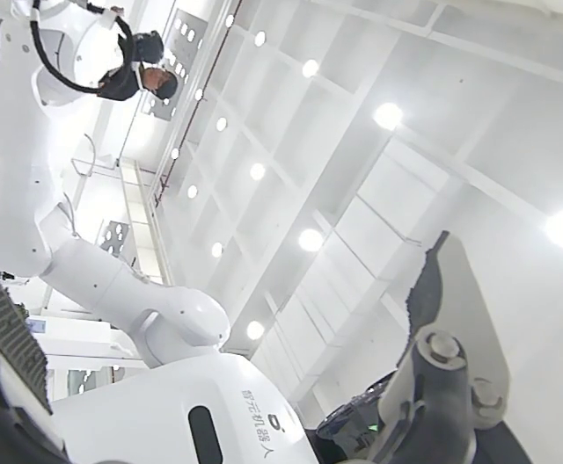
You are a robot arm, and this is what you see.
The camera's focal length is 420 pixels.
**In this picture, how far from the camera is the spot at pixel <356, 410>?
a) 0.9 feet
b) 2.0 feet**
b

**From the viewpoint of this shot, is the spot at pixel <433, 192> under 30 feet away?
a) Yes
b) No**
a

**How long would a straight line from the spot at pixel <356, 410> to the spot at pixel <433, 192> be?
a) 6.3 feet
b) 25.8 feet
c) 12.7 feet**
c

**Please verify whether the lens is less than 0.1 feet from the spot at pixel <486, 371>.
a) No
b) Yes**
a

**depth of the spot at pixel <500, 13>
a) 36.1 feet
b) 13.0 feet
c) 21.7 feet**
b

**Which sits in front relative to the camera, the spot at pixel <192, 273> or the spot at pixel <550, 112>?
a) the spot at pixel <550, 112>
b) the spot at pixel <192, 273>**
a

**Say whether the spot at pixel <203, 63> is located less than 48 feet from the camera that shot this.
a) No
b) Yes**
b

